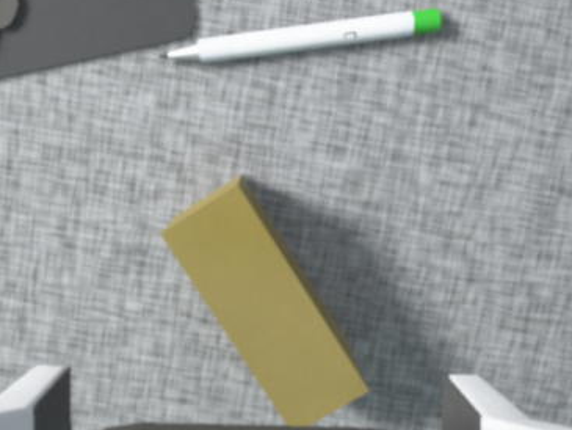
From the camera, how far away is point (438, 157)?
28.4 centimetres

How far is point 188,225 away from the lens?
22.8 cm

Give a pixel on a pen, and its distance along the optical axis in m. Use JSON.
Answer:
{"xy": [311, 36], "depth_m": 0.262}

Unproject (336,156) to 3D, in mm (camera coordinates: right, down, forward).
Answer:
(24, -29, 281)

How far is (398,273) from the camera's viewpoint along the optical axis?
0.29 metres

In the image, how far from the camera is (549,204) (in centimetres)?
29.0

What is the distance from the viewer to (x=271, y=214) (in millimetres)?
284

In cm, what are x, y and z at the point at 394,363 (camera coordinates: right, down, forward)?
(5.5, 7.6, 29.9)

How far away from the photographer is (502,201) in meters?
0.29

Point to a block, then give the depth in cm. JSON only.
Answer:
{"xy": [265, 303], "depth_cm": 23.5}

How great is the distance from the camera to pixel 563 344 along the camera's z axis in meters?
0.30

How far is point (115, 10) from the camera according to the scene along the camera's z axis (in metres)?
0.26
